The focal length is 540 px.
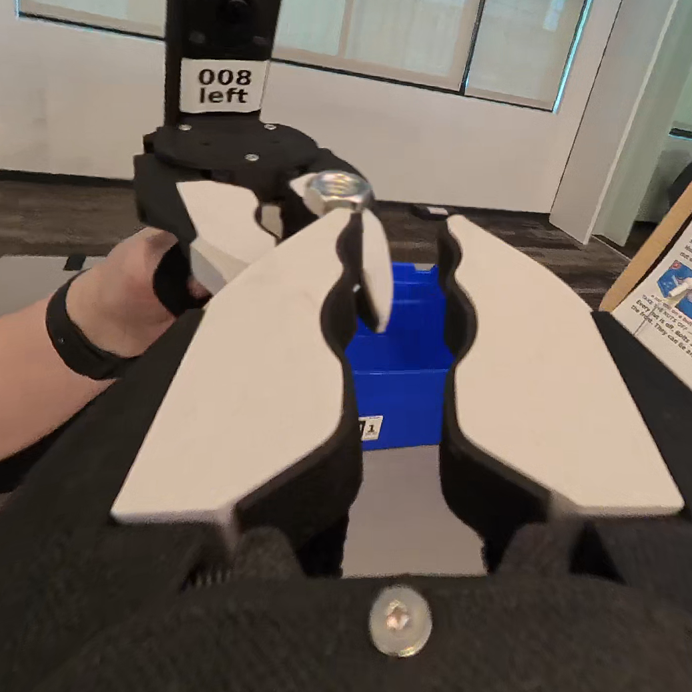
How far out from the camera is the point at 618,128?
2.974 m

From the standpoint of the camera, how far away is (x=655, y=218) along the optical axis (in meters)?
3.944

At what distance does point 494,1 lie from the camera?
8.989ft

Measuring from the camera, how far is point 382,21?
266.8 cm

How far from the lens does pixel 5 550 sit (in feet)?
0.229

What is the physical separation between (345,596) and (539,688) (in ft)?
0.061

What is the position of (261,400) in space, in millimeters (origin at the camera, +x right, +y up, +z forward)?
(-11, -6, 83)

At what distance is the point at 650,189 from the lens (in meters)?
3.760

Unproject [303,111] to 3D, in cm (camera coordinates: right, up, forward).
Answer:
(-21.7, 130.5, 278.4)

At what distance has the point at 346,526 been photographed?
467 mm

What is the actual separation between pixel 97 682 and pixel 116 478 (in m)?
0.024

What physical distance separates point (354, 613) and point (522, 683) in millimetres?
16

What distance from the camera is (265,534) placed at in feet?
0.220

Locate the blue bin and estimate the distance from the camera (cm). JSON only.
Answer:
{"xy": [394, 388], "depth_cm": 48.7}
